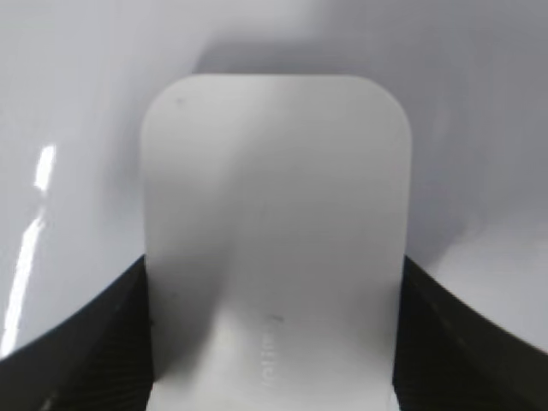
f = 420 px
pixel (215, 56) vs pixel (70, 377) nearer: pixel (70, 377)
which farther pixel (429, 60) vs pixel (52, 75): pixel (52, 75)
pixel (364, 212) depth from viewpoint: 96 millimetres
pixel (470, 68) range from camera: 104 millimetres
pixel (53, 49) depth: 123 millimetres
